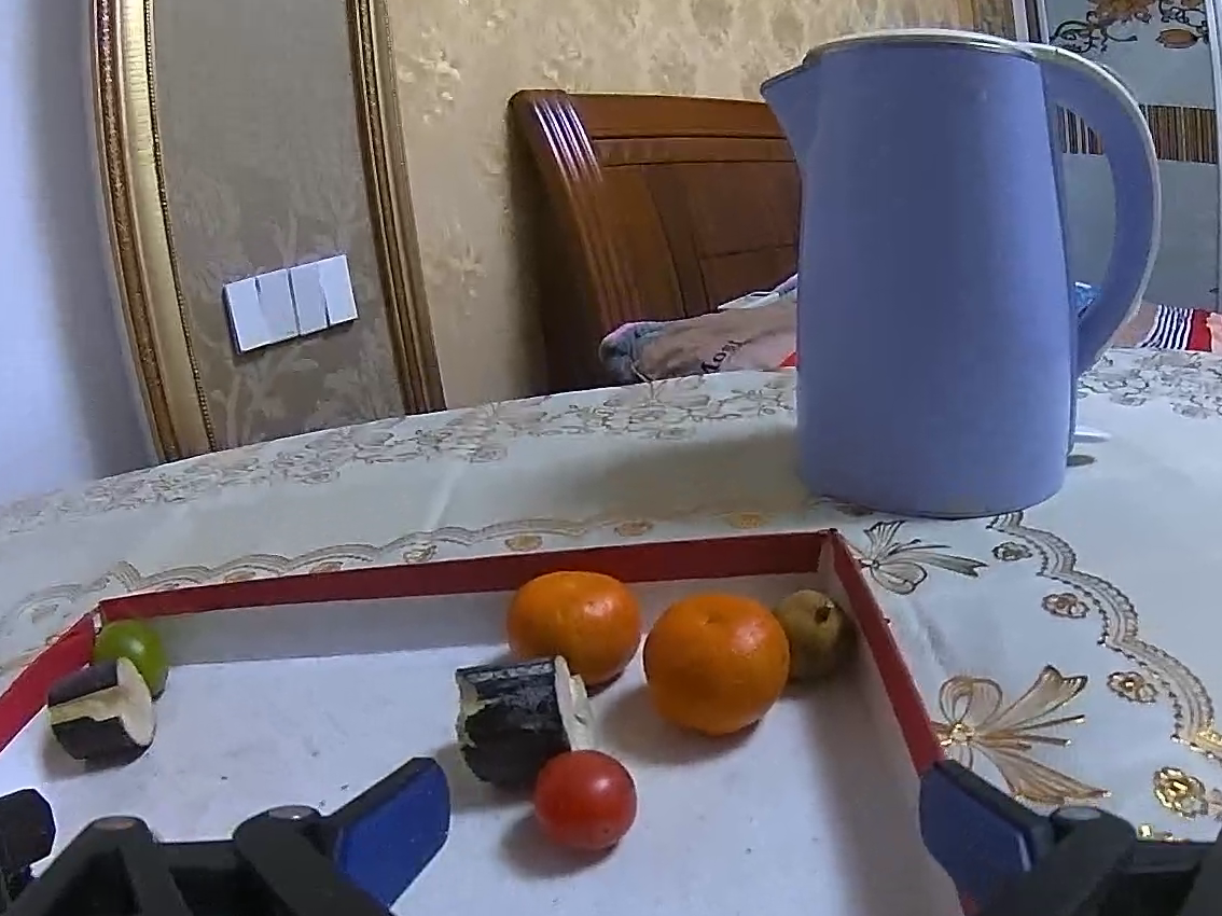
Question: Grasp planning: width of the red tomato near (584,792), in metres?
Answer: approximately 0.026 metres

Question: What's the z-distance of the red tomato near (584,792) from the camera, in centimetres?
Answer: approximately 19.5 centimetres

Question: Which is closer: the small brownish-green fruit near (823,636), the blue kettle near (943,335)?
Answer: the small brownish-green fruit

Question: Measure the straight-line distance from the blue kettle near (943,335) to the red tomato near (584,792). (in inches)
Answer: approximately 10.4 inches

